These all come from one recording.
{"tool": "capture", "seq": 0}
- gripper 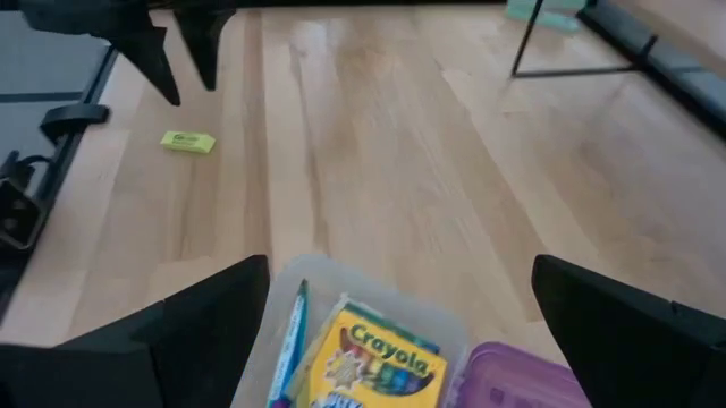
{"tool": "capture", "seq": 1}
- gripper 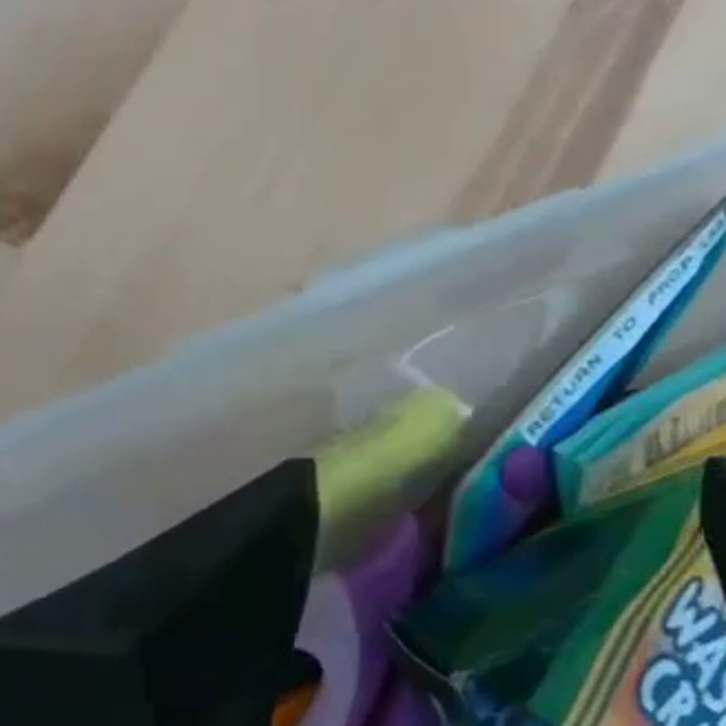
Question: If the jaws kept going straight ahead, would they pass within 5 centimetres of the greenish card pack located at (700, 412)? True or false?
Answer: True

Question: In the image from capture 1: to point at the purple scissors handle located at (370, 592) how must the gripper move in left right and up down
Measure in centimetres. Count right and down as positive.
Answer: [-2.2, 2.3]

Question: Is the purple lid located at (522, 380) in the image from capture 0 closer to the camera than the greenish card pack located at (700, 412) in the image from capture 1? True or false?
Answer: False

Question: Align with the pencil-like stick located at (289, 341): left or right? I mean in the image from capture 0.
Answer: left

